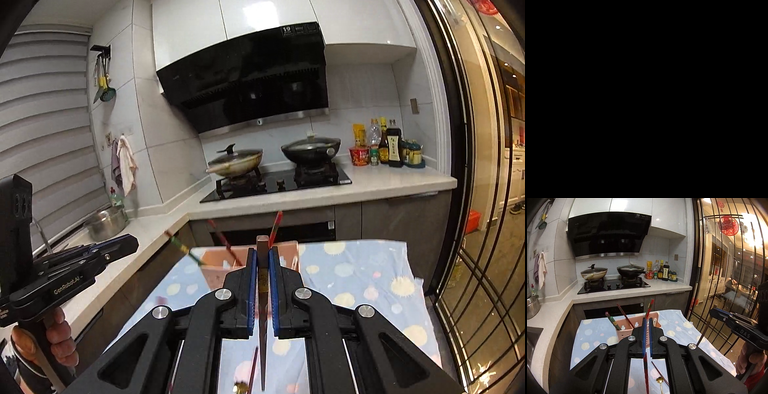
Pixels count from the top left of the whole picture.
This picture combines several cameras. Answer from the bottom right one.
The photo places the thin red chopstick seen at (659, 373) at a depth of twenty-five centimetres.
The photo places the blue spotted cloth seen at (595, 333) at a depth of forty centimetres.
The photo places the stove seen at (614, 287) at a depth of eighty-nine centimetres.
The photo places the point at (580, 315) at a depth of sixty-eight centimetres.
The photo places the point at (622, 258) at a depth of one hundred seventeen centimetres.
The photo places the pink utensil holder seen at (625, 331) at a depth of twenty-eight centimetres.
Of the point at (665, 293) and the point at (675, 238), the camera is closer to the point at (665, 293).
